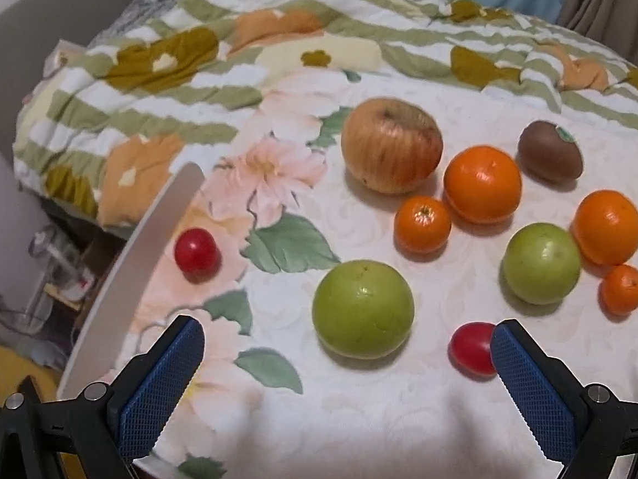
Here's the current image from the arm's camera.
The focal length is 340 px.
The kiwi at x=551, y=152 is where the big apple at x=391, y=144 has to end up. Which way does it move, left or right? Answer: Right
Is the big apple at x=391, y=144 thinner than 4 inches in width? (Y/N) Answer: Y
